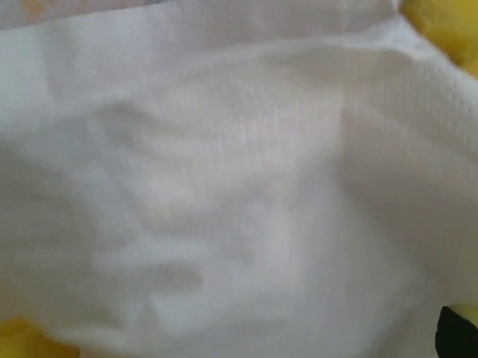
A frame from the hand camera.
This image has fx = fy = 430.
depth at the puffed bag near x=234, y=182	75 mm
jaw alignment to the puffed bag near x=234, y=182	Left by 4 mm, then up by 38 mm
